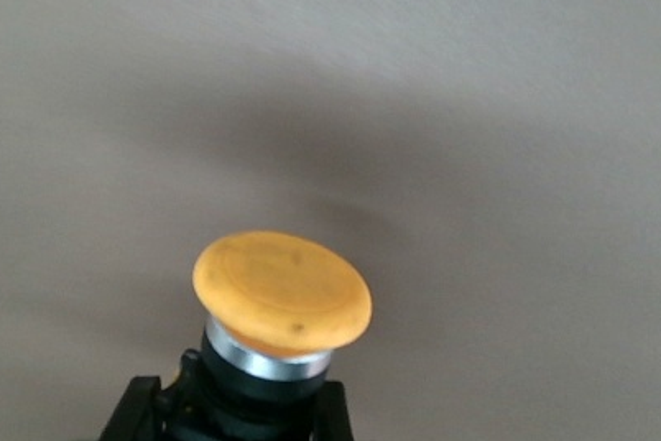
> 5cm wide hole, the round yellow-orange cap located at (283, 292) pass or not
Yes.
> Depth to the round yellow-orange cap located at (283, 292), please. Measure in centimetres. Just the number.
14.1
